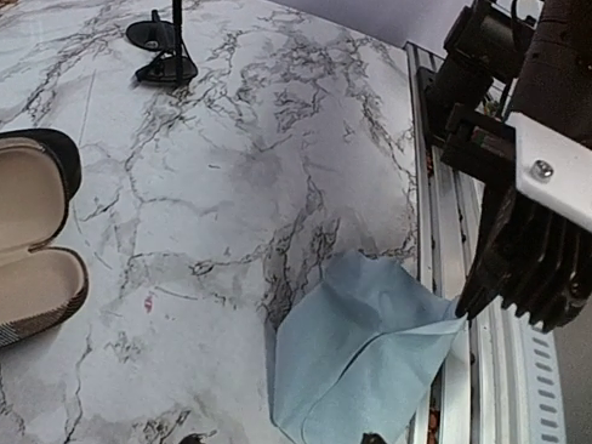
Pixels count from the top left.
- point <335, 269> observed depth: 0.24 m
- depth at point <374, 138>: 0.36 m
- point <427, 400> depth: 0.20 m
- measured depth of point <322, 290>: 0.22 m
